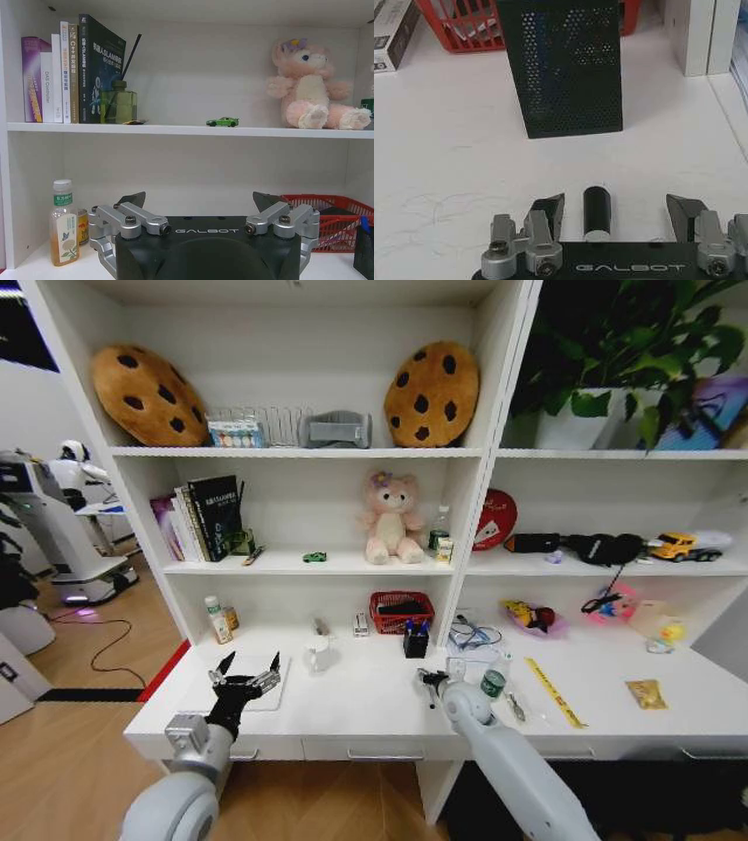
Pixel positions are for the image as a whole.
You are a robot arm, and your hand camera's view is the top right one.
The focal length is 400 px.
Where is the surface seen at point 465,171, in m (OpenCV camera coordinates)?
(-0.066, 0.022, 0.286)

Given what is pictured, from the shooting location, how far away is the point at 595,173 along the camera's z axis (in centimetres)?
26.7

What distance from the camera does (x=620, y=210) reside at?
0.244 m

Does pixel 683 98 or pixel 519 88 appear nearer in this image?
pixel 519 88

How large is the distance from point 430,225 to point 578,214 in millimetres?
92

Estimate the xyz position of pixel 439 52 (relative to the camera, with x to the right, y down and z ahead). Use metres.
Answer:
(-0.123, -0.089, 0.410)

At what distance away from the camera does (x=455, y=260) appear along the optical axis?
23.7 centimetres

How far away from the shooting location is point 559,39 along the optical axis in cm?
23.9

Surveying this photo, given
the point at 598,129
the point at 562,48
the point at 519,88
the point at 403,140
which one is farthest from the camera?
the point at 403,140

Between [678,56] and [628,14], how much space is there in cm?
6.7

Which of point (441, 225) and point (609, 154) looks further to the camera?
point (609, 154)

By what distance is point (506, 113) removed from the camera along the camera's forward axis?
328 mm

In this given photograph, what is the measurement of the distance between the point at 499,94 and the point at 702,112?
0.171 m

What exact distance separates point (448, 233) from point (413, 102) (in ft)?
0.489

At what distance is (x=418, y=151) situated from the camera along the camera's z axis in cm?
30.8

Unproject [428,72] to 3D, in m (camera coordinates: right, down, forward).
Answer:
(-0.125, -0.065, 0.387)

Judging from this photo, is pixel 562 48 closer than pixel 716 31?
Yes

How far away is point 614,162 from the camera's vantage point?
0.893ft

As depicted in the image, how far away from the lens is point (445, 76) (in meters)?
0.379

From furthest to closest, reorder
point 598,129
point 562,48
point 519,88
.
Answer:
point 598,129, point 519,88, point 562,48

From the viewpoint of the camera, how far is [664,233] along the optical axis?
228 millimetres

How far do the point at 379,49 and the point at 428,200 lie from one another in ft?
0.617

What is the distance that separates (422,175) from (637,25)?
0.252m
